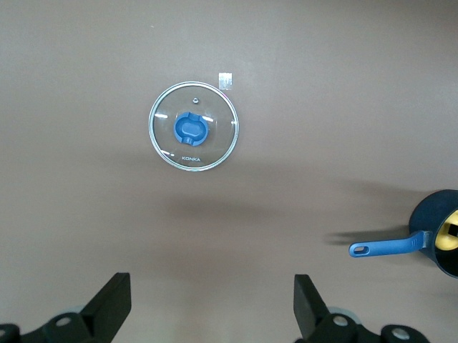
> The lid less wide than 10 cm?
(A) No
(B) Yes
(A)
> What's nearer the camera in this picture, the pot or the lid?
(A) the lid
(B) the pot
(A)
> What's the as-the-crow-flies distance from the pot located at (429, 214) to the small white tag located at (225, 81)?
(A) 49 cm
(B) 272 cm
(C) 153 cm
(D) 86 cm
(A)
